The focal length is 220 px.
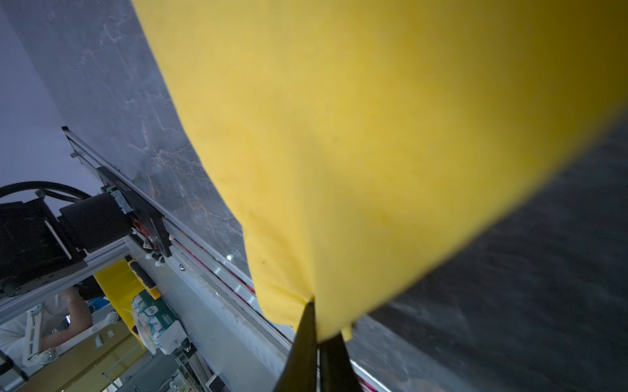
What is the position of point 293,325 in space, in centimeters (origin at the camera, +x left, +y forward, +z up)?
(1.3, 11.9, -6.9)

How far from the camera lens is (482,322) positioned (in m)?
0.066

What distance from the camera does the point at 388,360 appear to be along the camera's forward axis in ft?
0.335

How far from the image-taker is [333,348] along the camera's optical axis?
6.7 cm

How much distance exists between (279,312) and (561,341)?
0.110 m

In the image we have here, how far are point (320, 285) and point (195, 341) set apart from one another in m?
0.618

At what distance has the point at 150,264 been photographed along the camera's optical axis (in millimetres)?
461

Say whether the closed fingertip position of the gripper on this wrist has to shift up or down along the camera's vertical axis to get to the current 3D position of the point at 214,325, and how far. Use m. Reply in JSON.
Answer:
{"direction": "down", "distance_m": 0.129}

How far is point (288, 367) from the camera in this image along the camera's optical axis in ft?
0.201

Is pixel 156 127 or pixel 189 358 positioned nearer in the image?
pixel 156 127

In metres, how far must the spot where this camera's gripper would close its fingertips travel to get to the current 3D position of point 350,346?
0.041

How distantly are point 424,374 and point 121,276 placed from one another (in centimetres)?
77.5

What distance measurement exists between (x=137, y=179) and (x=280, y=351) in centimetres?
23.0

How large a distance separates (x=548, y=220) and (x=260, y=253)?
0.105 m

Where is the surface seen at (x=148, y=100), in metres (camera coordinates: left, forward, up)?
(0.111, 0.145, 0.054)

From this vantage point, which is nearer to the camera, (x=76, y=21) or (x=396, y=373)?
(x=396, y=373)

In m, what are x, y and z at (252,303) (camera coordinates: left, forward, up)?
(0.057, 0.192, -0.094)

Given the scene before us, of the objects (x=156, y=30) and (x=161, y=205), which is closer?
(x=156, y=30)

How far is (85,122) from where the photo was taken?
29.8 centimetres

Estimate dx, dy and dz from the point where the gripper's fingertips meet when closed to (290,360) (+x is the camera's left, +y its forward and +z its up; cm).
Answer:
(0.7, -3.1, 0.4)

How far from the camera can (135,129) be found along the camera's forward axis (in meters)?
0.185

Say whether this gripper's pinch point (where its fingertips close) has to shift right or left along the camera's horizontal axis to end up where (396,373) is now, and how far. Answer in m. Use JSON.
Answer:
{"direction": "right", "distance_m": 0.038}

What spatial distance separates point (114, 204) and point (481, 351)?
15.09 inches

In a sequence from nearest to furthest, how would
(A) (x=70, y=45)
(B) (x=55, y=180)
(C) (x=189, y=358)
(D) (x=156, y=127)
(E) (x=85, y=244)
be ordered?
(D) (x=156, y=127), (A) (x=70, y=45), (E) (x=85, y=244), (B) (x=55, y=180), (C) (x=189, y=358)

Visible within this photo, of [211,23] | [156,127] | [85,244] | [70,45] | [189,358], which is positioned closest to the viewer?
[211,23]

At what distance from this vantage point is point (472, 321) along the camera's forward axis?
68 millimetres

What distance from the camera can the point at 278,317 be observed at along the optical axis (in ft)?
0.411
